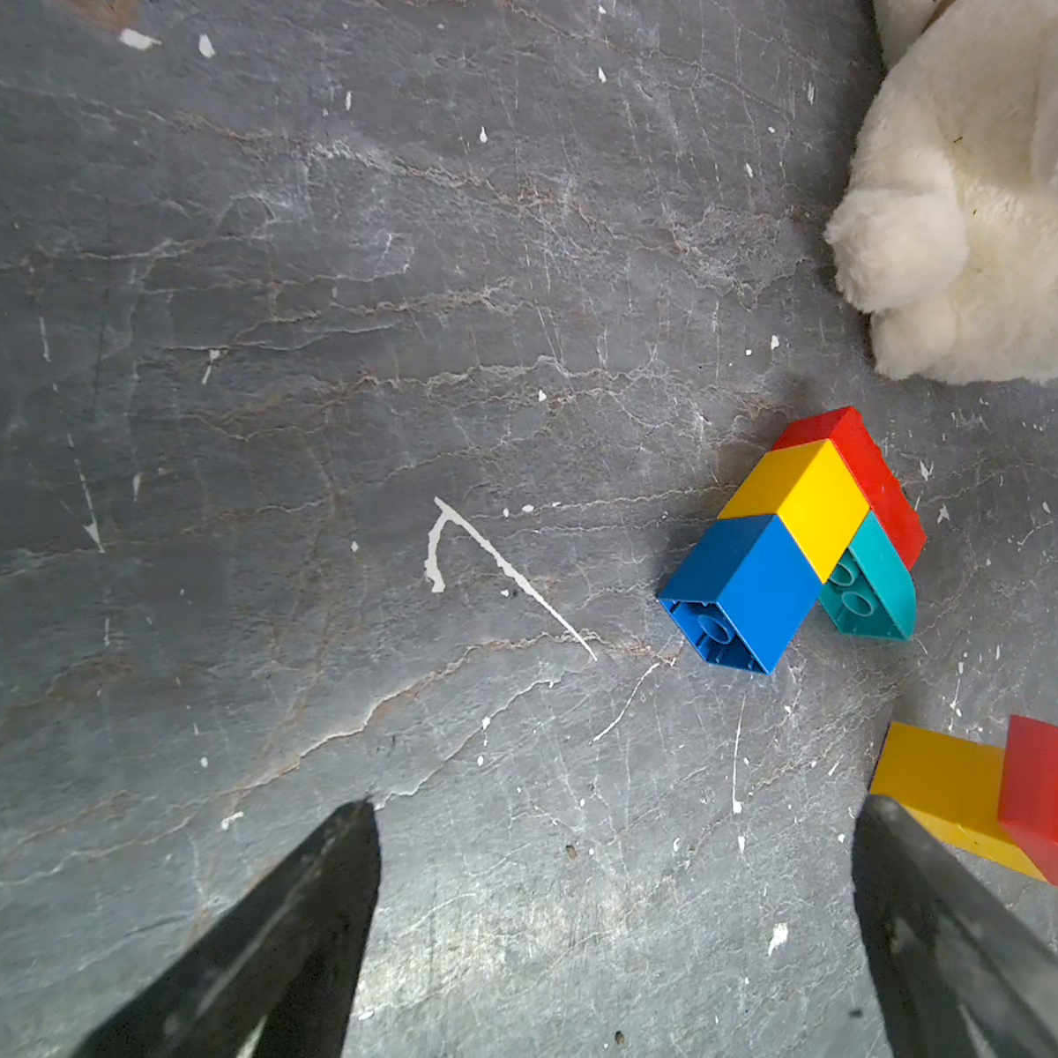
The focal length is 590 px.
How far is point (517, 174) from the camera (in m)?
0.195
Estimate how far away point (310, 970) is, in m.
0.079
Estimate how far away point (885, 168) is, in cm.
24.4
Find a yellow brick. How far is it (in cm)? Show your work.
Pixel: (802, 487)
Edges: (755, 467), (856, 530)
Size in pixels = sqrt((856 - 755)^2 + (530 - 467)^2) = 119 px
Actual size ≈ 4.2 cm
Depth = focal length * actual size / size in pixels = 590 * 4.2 / 119 = 20.8 cm
